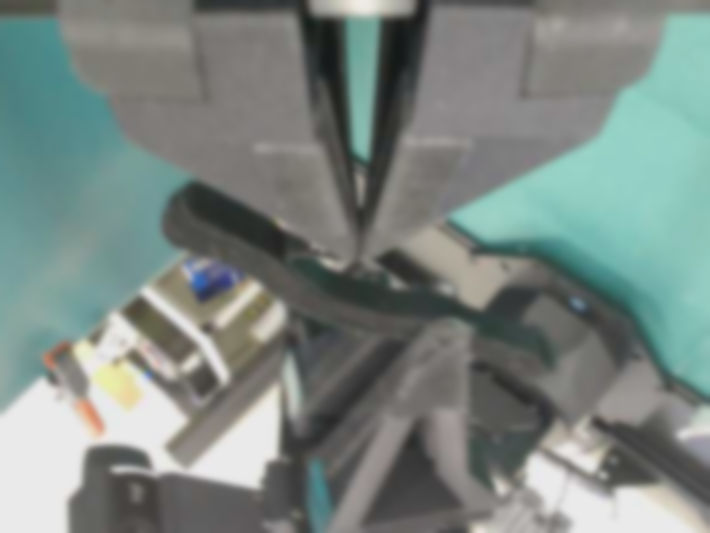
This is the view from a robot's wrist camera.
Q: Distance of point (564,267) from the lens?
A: Point (564,267) sits about 0.611m away.
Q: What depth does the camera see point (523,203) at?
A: The camera is 0.590m from point (523,203).
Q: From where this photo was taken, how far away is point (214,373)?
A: About 2.601m.
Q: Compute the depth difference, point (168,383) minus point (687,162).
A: The gap is 2.304m.
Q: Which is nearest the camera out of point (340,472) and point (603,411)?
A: The nearer one is point (340,472).
